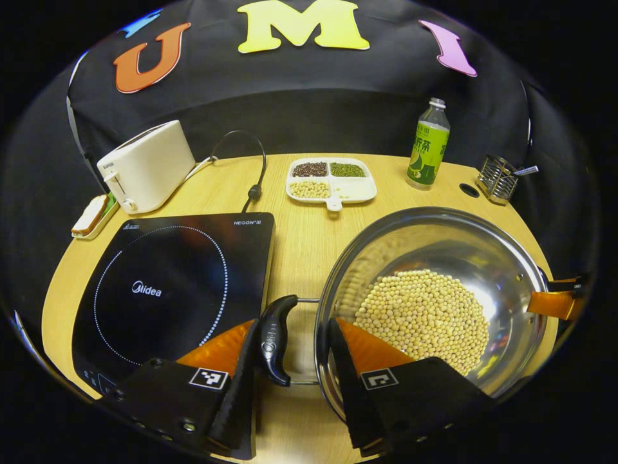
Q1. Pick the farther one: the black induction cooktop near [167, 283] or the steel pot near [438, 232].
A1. The steel pot

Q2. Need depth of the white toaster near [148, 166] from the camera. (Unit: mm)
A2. 270 mm

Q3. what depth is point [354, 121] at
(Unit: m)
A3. 0.470 m

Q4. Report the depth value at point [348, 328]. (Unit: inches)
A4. 4.7 in

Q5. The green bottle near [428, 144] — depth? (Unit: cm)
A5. 26.9 cm

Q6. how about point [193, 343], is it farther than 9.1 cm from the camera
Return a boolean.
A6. True

